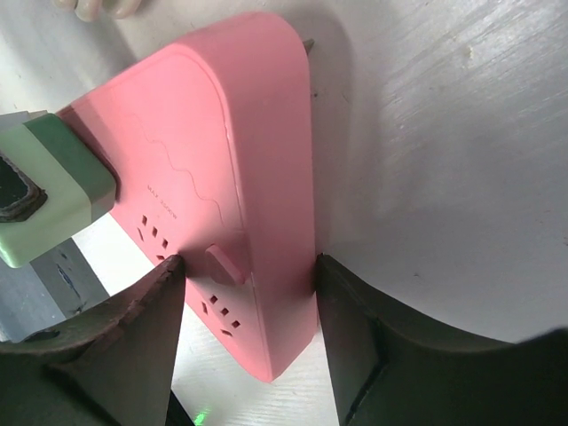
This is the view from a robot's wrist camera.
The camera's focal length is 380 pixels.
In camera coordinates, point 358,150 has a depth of 13 cm.
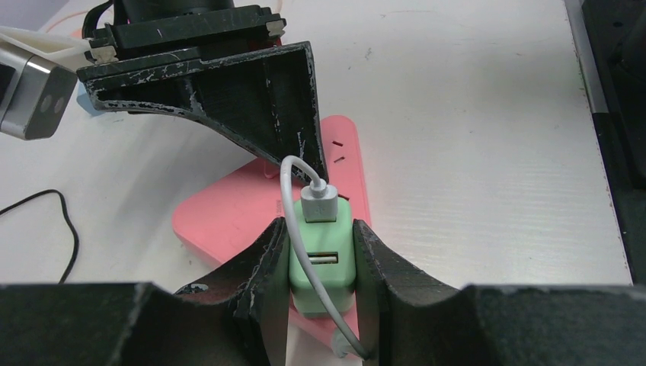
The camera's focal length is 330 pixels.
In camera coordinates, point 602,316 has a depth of 3 cm.
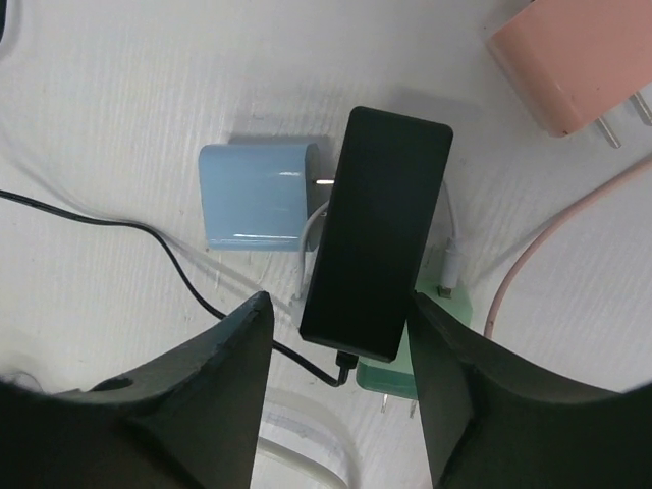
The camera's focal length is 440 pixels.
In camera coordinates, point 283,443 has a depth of 22 cm.
